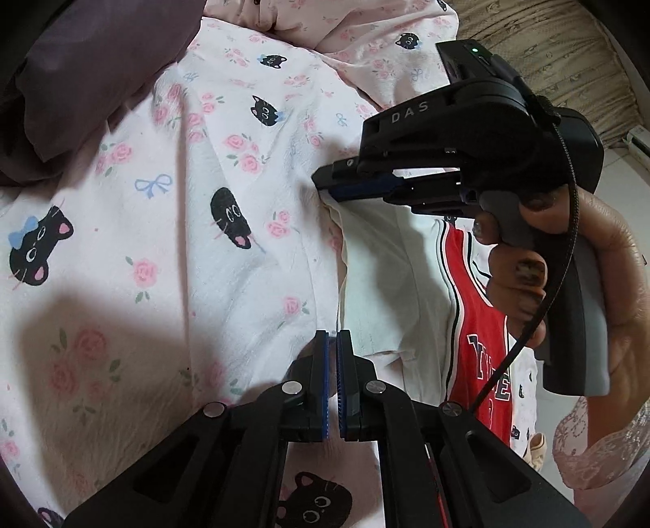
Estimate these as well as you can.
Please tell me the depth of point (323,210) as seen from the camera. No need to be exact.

6 inches

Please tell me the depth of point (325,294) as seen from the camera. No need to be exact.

5 inches

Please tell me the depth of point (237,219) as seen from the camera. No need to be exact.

4 inches

